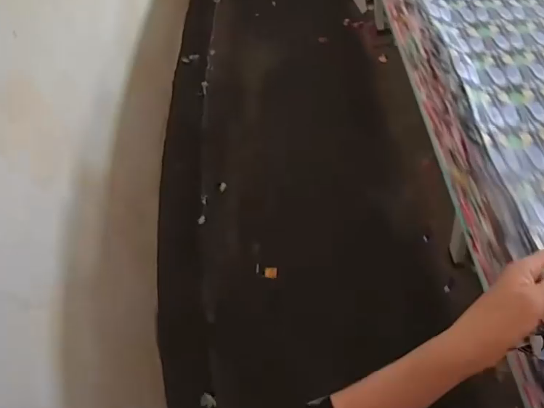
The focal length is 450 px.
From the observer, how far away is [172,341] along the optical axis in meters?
1.334

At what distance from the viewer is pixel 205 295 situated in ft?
4.860

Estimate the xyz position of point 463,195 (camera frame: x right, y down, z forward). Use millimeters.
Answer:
(268, -10, 587)

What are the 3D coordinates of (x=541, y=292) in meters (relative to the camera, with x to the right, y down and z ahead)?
(0.196, 0.072, 0.286)

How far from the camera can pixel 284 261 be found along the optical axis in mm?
1526

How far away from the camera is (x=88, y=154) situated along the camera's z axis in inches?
43.13

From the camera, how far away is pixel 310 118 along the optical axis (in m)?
1.807

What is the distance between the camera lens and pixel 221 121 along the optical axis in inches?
73.39

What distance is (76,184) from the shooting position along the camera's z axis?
3.364 feet

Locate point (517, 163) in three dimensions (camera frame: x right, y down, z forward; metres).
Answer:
(0.297, -0.047, 0.483)

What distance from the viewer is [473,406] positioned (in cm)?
97.1

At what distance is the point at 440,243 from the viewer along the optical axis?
4.496ft
